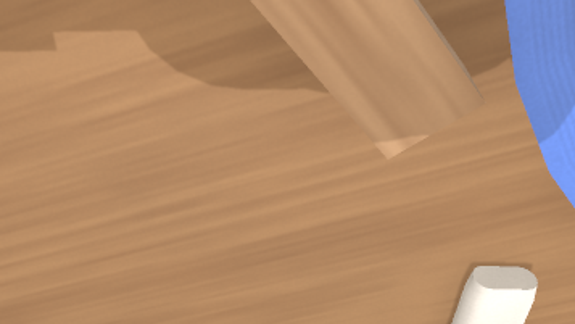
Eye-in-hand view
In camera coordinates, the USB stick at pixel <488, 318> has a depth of 172 mm.
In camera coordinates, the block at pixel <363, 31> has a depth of 111 mm.
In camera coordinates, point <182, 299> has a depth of 176 mm.
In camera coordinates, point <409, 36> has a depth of 112 mm.
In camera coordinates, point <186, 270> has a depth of 169 mm.
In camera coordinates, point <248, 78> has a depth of 132 mm.
